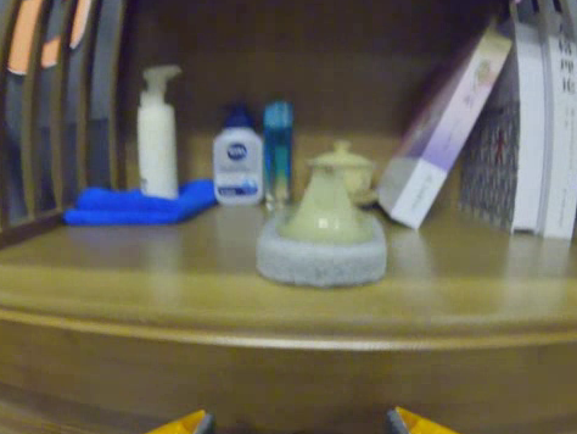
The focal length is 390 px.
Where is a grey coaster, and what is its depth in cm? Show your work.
Location: (313, 265)
Opposite edges: (257, 248), (385, 253)
Apparent size = sqrt((385 - 257)^2 + (253 - 248)^2) = 128 px
Actual size ≈ 6.7 cm
Distance = focal length * actual size / apparent size = 390 * 6.7 / 128 = 20.4 cm
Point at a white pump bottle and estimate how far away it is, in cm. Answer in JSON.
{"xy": [156, 115], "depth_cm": 39.9}
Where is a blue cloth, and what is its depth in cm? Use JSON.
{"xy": [102, 210], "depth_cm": 36.1}
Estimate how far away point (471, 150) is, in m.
0.431
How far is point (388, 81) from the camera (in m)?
0.441
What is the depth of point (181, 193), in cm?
44.8
